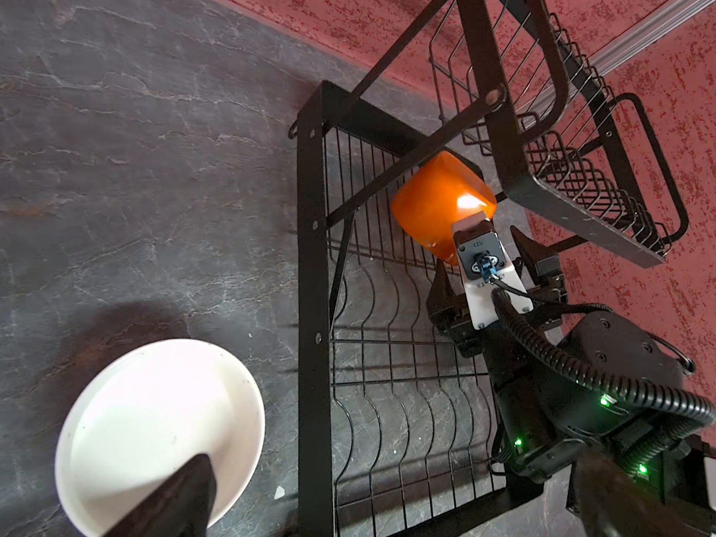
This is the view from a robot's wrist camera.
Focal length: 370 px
In the camera view, which way is the dish rack at (x=401, y=484) from the white bowl at (x=170, y=403): left or right?
right
In image coordinates, must the dish rack at (x=401, y=484) move up or down to reach the white bowl at (x=170, y=403)?
up
